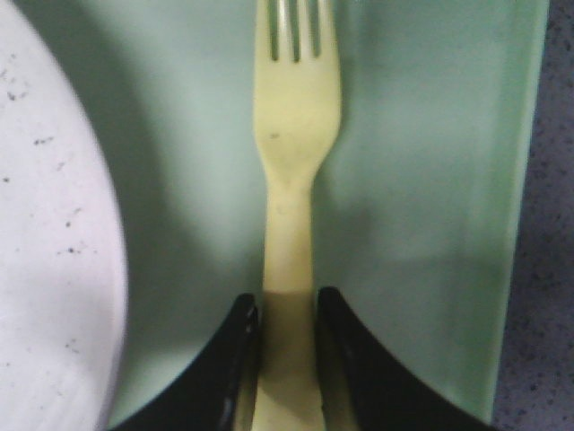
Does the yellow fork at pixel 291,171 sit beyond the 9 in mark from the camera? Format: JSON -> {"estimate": false}
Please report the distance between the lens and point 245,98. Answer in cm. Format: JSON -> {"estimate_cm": 12.8}
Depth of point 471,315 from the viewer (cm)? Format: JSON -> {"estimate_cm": 13.5}
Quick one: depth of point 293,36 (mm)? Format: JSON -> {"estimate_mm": 122}
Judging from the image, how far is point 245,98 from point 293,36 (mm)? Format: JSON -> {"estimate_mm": 22}
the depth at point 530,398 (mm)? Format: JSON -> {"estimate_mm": 141}
